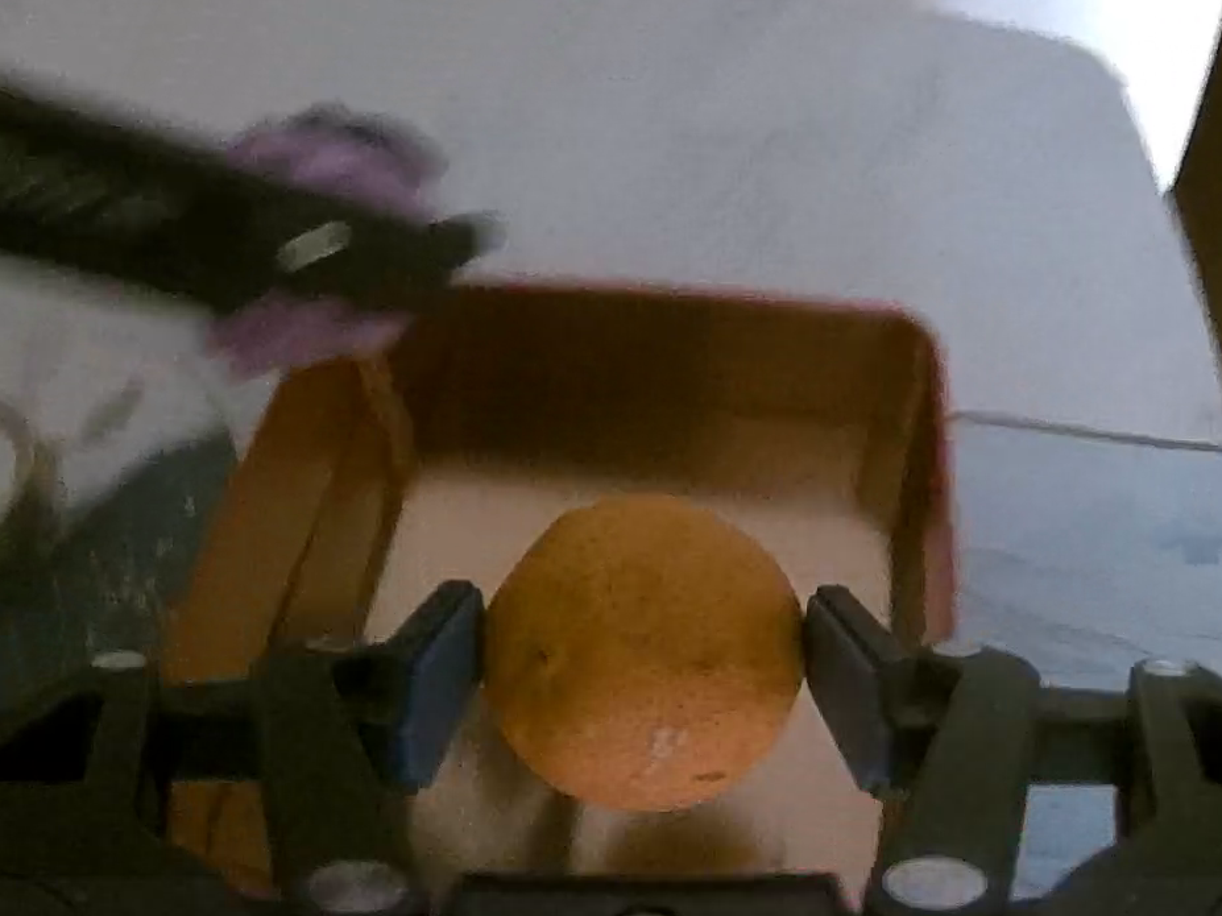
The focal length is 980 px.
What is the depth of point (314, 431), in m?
0.273
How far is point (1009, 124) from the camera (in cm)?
41.7
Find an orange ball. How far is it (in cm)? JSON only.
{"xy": [643, 638], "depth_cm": 12.1}
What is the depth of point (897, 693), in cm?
9.8
